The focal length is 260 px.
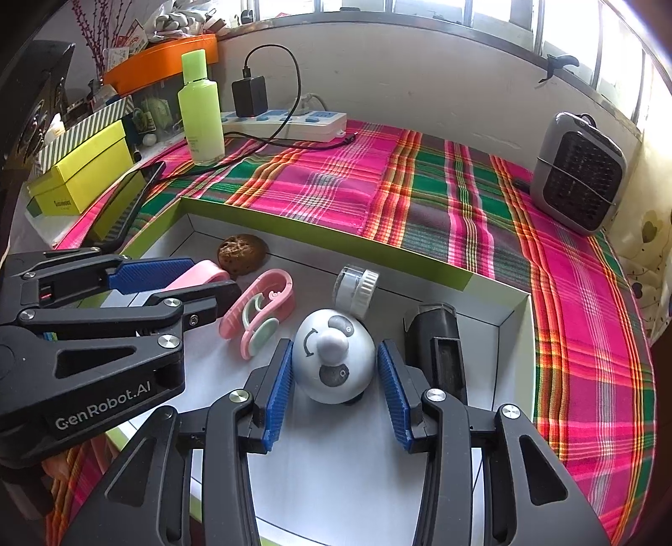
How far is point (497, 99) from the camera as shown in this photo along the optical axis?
0.303 metres

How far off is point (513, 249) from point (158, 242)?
28.1 centimetres

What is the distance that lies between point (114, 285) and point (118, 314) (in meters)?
0.055

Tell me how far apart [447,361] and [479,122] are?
0.464 metres

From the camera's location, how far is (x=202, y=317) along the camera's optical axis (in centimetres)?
10.1

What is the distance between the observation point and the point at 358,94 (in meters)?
0.398

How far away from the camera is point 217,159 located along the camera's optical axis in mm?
278

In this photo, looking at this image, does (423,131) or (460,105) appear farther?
(423,131)

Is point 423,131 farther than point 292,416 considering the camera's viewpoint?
Yes

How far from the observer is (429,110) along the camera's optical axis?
1.230 feet

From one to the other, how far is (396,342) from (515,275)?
4.58 inches

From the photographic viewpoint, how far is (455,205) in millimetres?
212

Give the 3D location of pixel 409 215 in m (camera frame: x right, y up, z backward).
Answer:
(0.061, 0.053, -0.198)

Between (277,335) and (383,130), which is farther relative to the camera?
(383,130)

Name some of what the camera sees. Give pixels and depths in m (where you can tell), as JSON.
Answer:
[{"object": "walnut", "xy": [242, 253], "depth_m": 0.142}, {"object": "small clear jar", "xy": [357, 287]}, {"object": "grey fan heater", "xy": [577, 172]}, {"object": "pink nail clipper", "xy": [260, 313], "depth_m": 0.121}, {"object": "green bottle", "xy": [201, 111], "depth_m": 0.221}, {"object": "black block", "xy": [437, 340], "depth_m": 0.106}]

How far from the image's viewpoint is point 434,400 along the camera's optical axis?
73 mm

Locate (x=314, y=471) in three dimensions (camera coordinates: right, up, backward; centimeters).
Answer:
(-0.9, -8.3, -9.2)

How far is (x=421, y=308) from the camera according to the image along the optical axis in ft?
0.401
